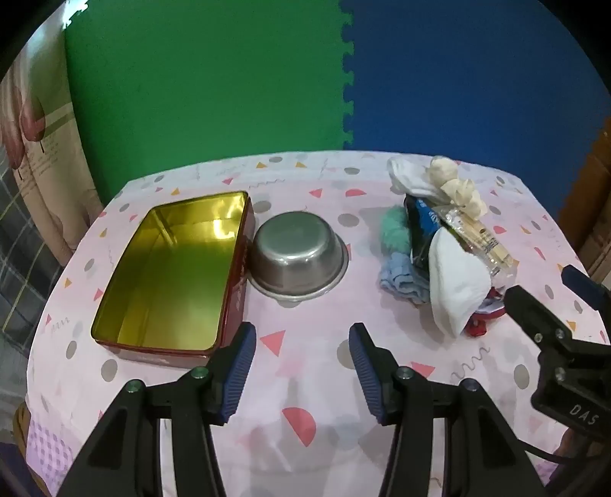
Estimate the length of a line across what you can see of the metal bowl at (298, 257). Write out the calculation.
Actual size ≈ 11.0 cm
Edges: (299, 211), (299, 301)
Size in the image = 301 - 211 = 90 px
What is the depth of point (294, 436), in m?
0.160
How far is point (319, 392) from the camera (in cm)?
18.7
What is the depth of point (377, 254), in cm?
29.3
